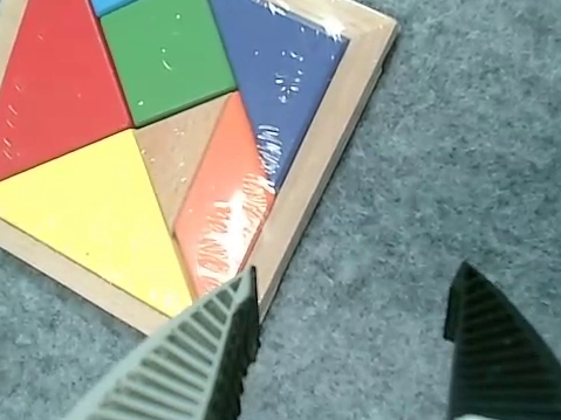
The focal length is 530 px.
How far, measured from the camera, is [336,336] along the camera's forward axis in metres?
0.162

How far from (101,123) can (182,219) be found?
3.8 cm

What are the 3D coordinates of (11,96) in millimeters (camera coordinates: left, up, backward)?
(84, 36, -171)

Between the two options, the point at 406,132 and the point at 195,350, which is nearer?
the point at 195,350

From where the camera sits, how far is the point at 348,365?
162 mm

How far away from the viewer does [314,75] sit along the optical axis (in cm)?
14.4

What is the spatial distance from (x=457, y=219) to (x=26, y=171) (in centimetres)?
13.3

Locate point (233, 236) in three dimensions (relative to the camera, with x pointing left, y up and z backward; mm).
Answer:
(14, -8, -157)

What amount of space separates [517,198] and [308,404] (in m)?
0.089

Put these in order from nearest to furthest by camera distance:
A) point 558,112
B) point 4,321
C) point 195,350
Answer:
point 195,350 < point 558,112 < point 4,321

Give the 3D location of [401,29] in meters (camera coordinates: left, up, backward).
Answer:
(-0.033, 0.049, -0.145)

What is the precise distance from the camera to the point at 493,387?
0.275 feet

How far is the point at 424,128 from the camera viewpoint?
14.7 centimetres

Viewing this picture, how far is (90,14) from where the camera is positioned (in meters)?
0.159

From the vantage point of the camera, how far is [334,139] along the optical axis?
0.479 ft

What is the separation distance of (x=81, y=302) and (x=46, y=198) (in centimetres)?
3.8

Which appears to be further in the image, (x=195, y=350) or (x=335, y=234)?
(x=335, y=234)

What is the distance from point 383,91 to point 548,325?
0.079 meters

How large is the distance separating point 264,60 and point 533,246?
0.294ft

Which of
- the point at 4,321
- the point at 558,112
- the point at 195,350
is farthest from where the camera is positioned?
the point at 4,321

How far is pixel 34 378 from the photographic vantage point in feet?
0.640

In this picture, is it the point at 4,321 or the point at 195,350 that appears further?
the point at 4,321

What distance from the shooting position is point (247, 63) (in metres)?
0.148
